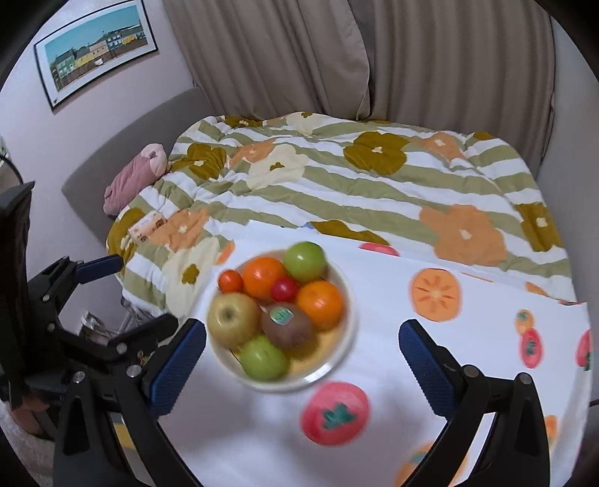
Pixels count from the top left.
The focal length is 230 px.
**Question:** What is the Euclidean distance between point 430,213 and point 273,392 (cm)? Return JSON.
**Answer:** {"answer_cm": 60.6}

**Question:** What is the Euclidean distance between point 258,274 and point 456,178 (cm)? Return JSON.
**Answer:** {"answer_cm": 70.5}

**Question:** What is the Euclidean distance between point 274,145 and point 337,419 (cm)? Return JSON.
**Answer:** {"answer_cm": 99.8}

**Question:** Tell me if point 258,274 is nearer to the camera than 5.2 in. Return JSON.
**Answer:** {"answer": false}

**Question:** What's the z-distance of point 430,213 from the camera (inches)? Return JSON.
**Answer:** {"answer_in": 22.9}

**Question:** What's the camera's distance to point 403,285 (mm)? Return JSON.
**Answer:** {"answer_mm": 298}

